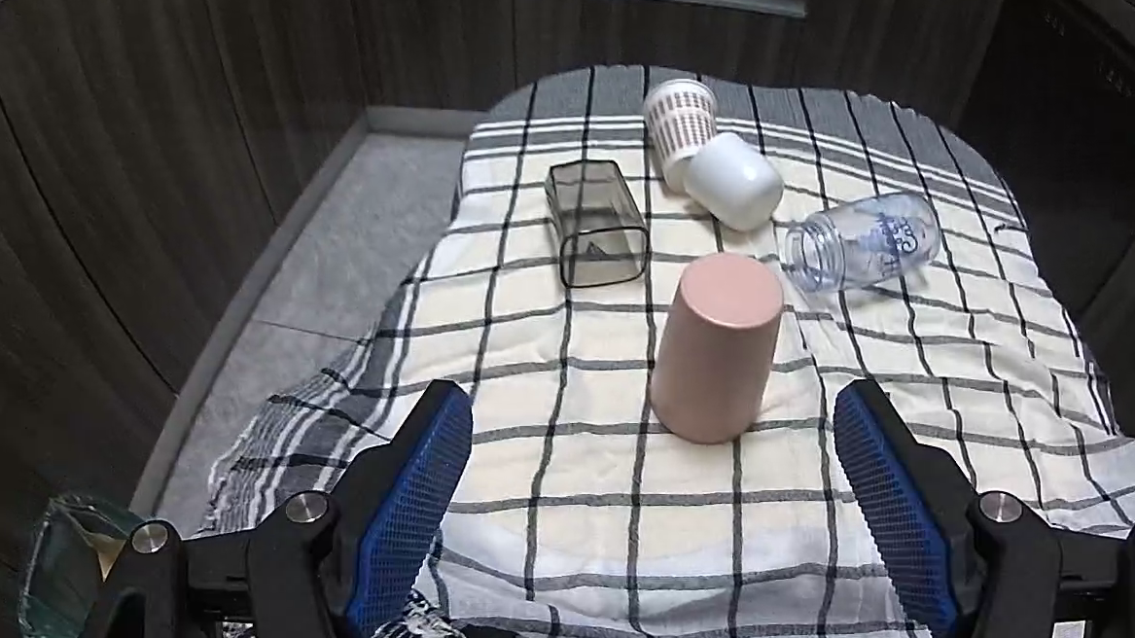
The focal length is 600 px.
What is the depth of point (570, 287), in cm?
45.2
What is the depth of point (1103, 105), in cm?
71.1
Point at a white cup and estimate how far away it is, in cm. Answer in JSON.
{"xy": [732, 181], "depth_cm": 48.5}
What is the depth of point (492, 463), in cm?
33.9
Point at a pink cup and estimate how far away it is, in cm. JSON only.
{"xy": [721, 330], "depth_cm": 30.4}
